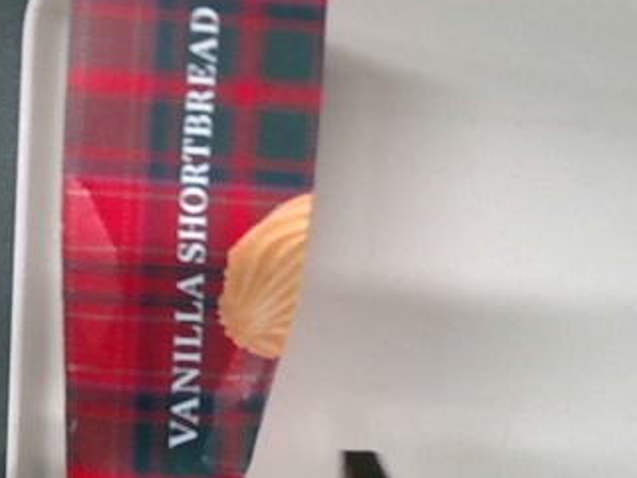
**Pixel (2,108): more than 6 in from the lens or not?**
Yes

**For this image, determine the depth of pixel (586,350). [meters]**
0.251

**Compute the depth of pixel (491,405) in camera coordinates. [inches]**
9.6

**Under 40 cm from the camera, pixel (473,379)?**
Yes

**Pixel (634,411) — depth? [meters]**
0.256

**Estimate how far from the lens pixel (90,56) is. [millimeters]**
111

